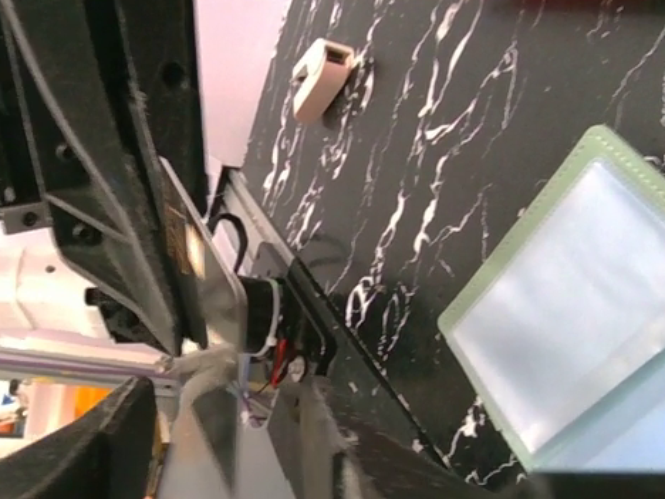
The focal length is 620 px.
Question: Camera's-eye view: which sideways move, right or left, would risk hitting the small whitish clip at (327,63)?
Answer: right

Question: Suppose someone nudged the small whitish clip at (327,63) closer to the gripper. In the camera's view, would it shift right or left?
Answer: left

